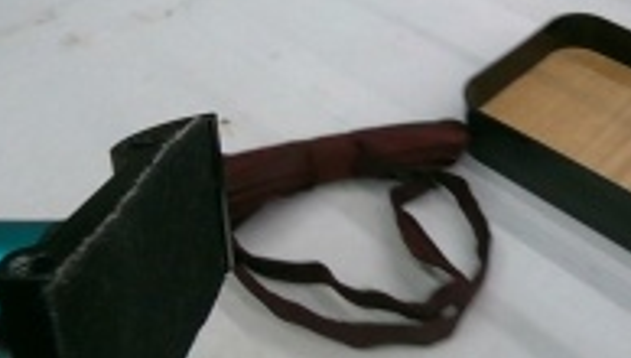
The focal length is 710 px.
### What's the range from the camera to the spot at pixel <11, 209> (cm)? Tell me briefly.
Around 33.5cm.

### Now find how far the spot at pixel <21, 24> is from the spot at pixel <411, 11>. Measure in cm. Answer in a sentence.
It's about 23.2cm.

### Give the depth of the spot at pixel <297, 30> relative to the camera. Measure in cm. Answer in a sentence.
That's 40.7cm.

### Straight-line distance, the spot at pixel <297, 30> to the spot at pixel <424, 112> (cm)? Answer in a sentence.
My estimate is 10.5cm.

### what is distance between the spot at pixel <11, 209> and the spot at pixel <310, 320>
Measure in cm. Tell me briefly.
roughly 15.3cm

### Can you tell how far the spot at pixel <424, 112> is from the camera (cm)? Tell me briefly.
About 34.2cm.

